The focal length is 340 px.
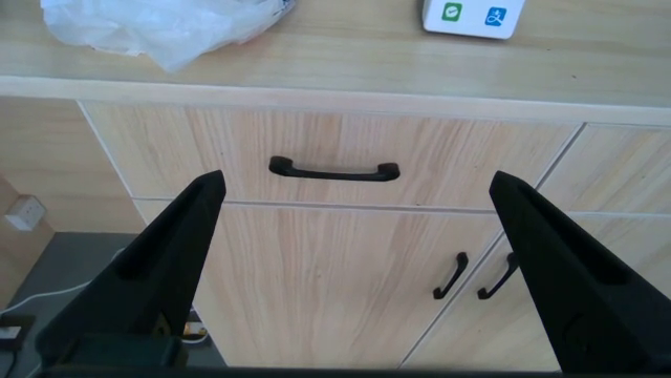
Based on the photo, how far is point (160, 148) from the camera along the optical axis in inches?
13.66

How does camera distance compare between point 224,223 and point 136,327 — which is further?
point 224,223

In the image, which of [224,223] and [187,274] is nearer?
[187,274]

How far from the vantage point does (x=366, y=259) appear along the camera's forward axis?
51.6 centimetres

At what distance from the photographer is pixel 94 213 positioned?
111.8 centimetres

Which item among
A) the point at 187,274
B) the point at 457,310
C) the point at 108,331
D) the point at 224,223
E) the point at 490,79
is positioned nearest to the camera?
the point at 108,331

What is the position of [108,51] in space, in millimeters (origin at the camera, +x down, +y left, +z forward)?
(-130, 200, 302)

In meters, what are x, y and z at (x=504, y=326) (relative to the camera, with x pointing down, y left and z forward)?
(0.263, -0.353, 0.699)

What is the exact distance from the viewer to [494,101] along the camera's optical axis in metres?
0.30

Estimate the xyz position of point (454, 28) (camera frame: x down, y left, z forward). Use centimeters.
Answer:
(-17.1, -12.3, 34.3)

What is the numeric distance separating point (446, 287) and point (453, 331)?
23.2 cm

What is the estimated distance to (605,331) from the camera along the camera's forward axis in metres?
0.07

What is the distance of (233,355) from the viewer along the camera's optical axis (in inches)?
32.34

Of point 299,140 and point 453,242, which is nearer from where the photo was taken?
point 299,140

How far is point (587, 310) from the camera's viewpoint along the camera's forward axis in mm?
79

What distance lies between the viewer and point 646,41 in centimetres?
36.9

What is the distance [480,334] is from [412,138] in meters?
0.58

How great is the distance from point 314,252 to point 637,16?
50.8cm

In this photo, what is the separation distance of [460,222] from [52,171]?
1.11 metres

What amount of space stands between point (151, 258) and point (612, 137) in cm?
42.0

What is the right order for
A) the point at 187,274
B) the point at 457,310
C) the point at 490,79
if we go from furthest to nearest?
the point at 457,310
the point at 490,79
the point at 187,274

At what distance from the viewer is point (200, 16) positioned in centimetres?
24.1

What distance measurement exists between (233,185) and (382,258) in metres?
0.25
